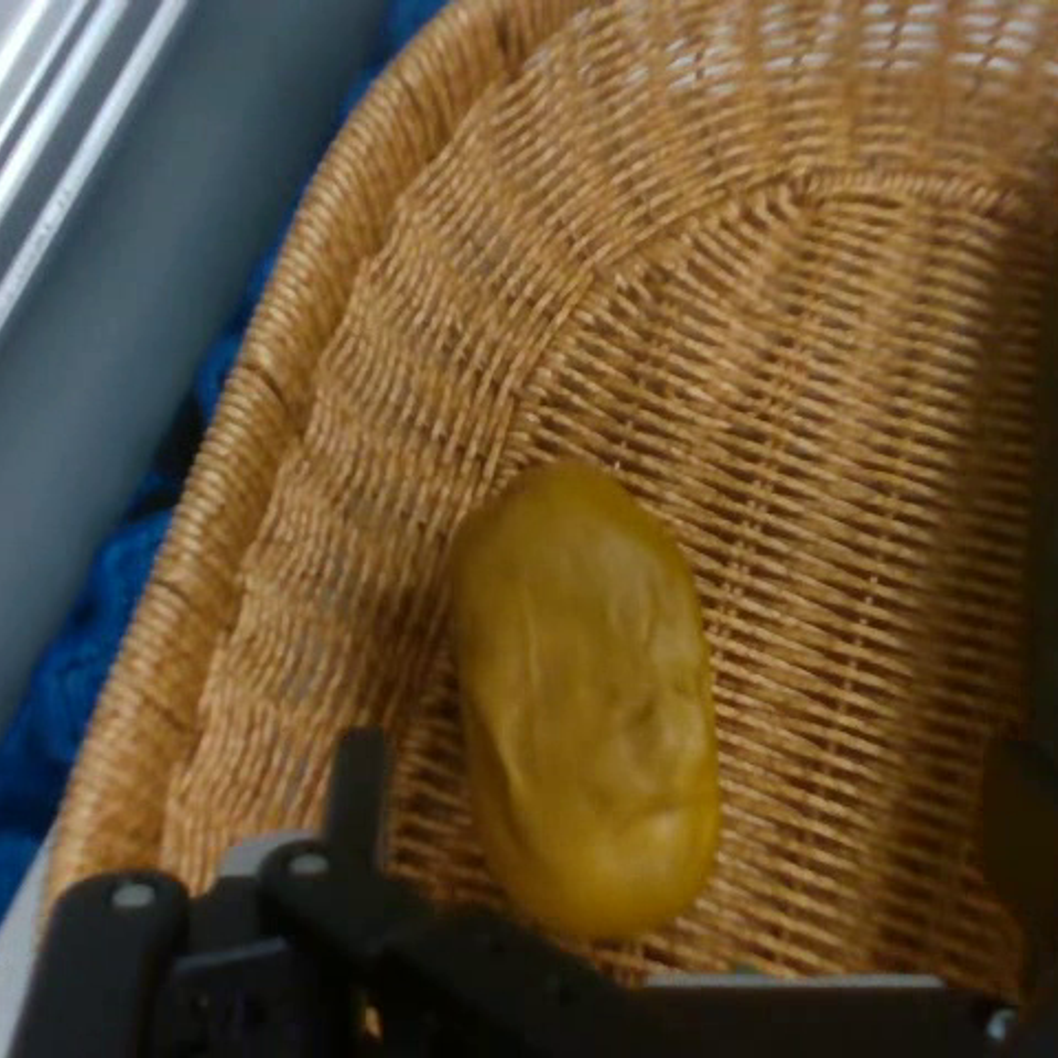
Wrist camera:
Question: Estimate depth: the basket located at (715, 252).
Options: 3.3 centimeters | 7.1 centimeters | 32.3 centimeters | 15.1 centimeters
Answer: 32.3 centimeters

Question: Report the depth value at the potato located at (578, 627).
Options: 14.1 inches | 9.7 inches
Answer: 9.7 inches

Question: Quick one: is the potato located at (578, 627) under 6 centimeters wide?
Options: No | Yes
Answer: Yes

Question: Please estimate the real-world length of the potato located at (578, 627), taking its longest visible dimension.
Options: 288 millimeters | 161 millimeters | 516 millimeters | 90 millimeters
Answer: 90 millimeters

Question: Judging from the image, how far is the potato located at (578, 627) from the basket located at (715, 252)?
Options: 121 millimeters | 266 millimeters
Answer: 121 millimeters

